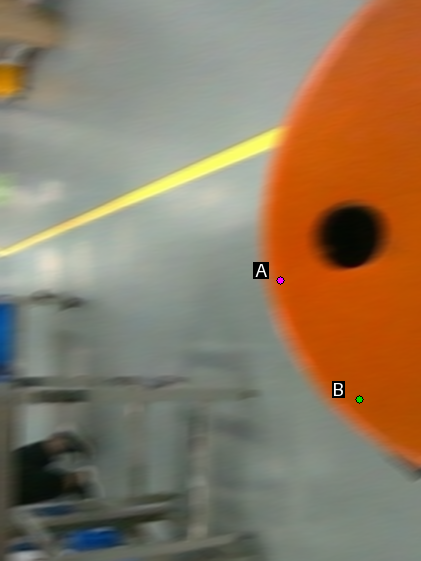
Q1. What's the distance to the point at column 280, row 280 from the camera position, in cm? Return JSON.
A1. {"answer_cm": 8.0}

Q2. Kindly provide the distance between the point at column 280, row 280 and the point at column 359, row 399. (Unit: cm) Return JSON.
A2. {"answer_cm": 1.8}

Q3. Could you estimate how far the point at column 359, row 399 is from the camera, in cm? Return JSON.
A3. {"answer_cm": 7.4}

